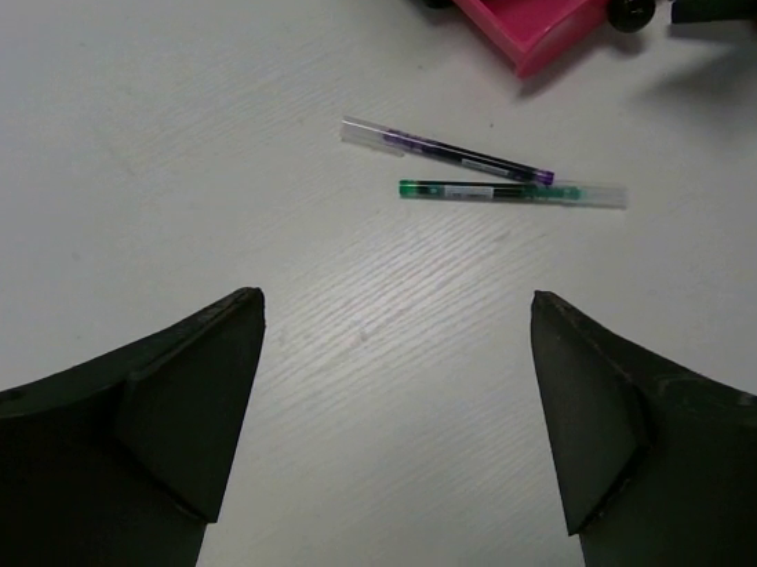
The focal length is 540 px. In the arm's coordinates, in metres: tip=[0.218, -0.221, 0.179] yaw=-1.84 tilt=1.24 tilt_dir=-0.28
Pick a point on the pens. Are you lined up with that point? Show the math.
Pens: at (444, 149)
Going straight down, the gripper lands at: (399, 376)
Offset right in the picture ≈ 0.026 m
Offset up in the picture ≈ 0.141 m
Picture right, in the arm's axes = (cos(yaw), sin(yaw)) = (cos(-1.84), sin(-1.84)) = (-0.266, -0.964)
Picture up, in the arm's axes = (-sin(yaw), cos(yaw)) = (0.964, -0.266)
Move = offset right · picture right + offset up · picture up = 0.026 · (-0.266, -0.964) + 0.141 · (0.964, -0.266) = (0.129, -0.063) m
Goal = tip + move = (0.218, -0.221) + (0.129, -0.063) = (0.347, -0.284) m
Length of the move = √(0.129² + (-0.063)²) = 0.144 m
Lined up (within 0.02 m)? 0.144 ≥ 0.02, so no
